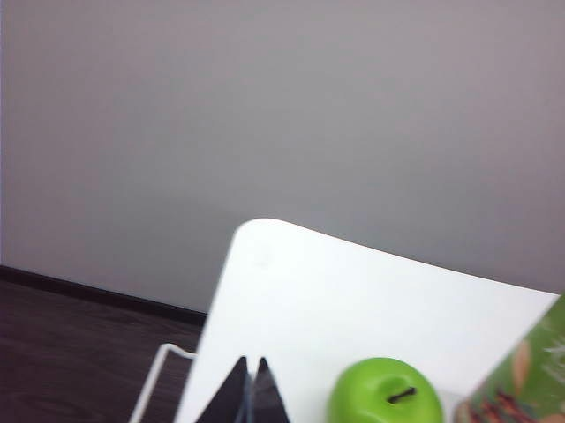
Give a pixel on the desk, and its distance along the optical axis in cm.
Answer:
(353,299), 42.7 cm

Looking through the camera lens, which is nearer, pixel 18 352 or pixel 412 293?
pixel 412 293

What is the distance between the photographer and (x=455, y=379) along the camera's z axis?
372 millimetres

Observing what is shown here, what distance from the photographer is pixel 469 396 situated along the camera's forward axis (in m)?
0.334

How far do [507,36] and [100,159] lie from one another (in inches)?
31.17

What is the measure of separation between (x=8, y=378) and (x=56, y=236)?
346 mm

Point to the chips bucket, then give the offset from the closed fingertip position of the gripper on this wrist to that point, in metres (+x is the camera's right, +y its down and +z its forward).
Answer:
[530, 379], offset (0.168, 0.072, 0.170)

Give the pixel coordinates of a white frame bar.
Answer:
[153, 372]

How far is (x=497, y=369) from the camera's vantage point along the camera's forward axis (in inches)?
11.81

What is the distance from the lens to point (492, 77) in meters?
0.679

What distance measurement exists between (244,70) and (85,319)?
82.2 cm

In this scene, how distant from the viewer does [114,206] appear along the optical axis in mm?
924

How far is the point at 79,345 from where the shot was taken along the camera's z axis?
1038mm

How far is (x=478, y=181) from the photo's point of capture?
79.7 cm

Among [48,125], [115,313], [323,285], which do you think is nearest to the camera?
[323,285]

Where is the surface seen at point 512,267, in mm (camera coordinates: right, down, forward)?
(505, 125, 915)

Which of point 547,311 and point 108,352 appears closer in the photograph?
point 547,311

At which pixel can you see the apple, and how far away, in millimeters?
(384,401), 268 millimeters

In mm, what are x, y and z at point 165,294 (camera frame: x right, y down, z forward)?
(-340, 225, 1098)

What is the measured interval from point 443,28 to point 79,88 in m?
0.654

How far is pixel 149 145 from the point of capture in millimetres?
817
